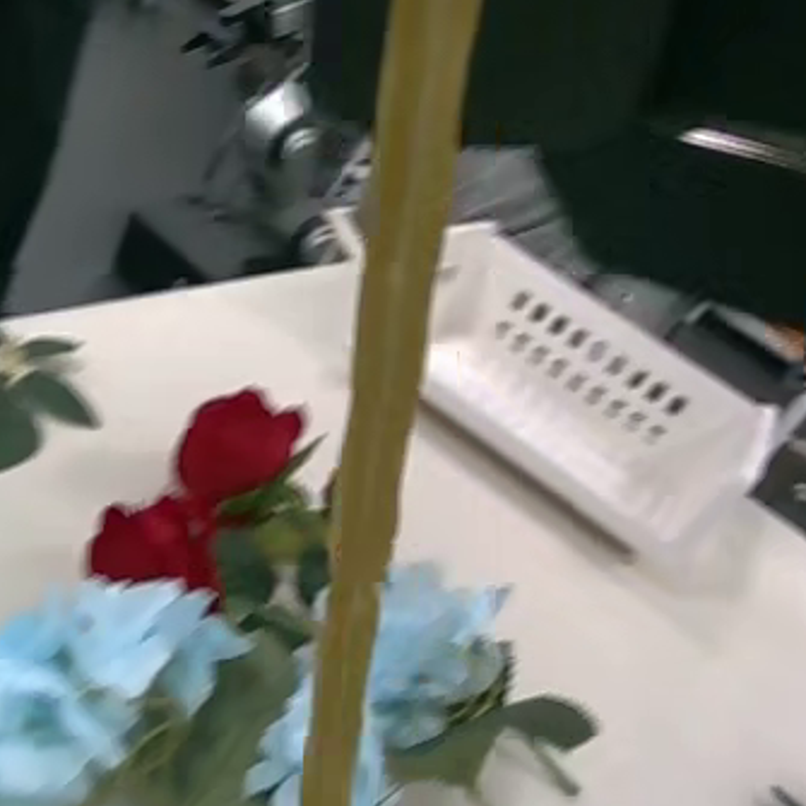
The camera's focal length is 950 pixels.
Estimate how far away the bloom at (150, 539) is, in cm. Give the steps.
Actual span ≈ 5.8 cm
Edge pixels: (97, 532), (212, 548)
Span in the image = √((212 - 97)² + (548 - 532)²) = 116 px
Distance from the camera = focal length · actual span / span in the image = 950 · 5.8 / 116 = 47.5 cm
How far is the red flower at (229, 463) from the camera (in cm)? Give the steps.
Actual span ≈ 7.0 cm
Edge pixels: (212, 503), (261, 393)
Span in the image = √((261 - 212)² + (503 - 393)²) = 120 px
Distance from the camera = focal length · actual span / span in the image = 950 · 7.0 / 120 = 55.4 cm
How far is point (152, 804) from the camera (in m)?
0.373
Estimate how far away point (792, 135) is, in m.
0.091
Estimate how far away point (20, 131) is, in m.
1.770
